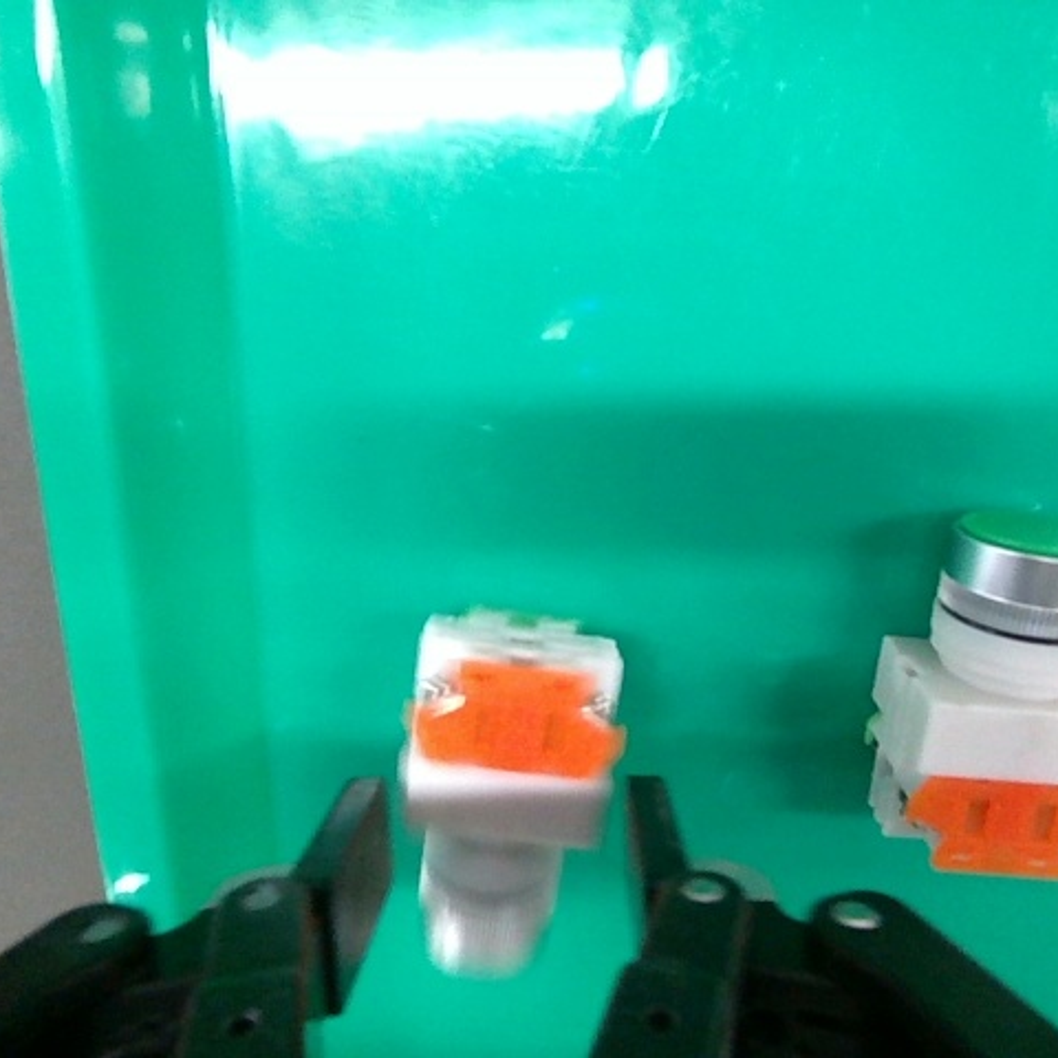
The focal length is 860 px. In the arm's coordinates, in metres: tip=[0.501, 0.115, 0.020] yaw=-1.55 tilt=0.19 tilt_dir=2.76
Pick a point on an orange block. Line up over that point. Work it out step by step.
Orange block: at (1001, 827)
Going straight down, the gripper lands at: (506, 861)
Offset right in the image: about 0.089 m
Offset up in the image: about 0.014 m
Image right, in the arm's axes = (cos(yaw), sin(yaw)) = (cos(-1.55), sin(-1.55)) = (0.021, -1.000)
Image up, in the arm's axes = (-sin(yaw), cos(yaw)) = (1.000, 0.021)
Move = offset right * image right + offset up * image up = 0.089 * (0.021, -1.000) + 0.014 * (1.000, 0.021) = (0.016, -0.089) m
New position = tip + move = (0.501, 0.115) + (0.016, -0.089) = (0.517, 0.026) m
Distance to move = sqrt(0.016^2 + (-0.089)^2) = 0.090 m
Lined up before the move (within 0.02 m)? 0.090 >= 0.02, so no
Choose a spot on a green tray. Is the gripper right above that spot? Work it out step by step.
Green tray: at (638, 318)
Going straight down, the gripper lands at: (506, 861)
Offset right in the image: about 0.025 m
Offset up in the image: about 0.101 m
Image right, in the arm's axes = (cos(yaw), sin(yaw)) = (cos(-1.55), sin(-1.55)) = (0.021, -1.000)
Image up, in the arm's axes = (-sin(yaw), cos(yaw)) = (1.000, 0.021)
Move = offset right * image right + offset up * image up = 0.025 * (0.021, -1.000) + 0.101 * (1.000, 0.021) = (0.102, -0.023) m
New position = tip + move = (0.501, 0.115) + (0.102, -0.023) = (0.603, 0.092) m
Distance to move = sqrt(0.102^2 + (-0.023)^2) = 0.105 m
Lined up (within 0.02 m)? 0.105 >= 0.02, so no
